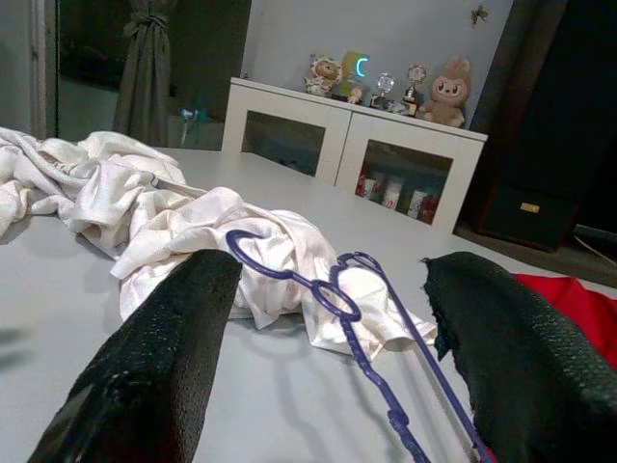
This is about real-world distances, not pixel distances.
| measured distance the spot at (234, 241) to the spot at (259, 106) | 40 in. |
| closer: the spot at (259, 106) or the spot at (416, 93) | The spot at (259, 106). |
| Euclidean the spot at (416, 93)–the spot at (317, 326) | 54 in. |
| sensor-to-spot at (332, 100) distance | 46 in. |
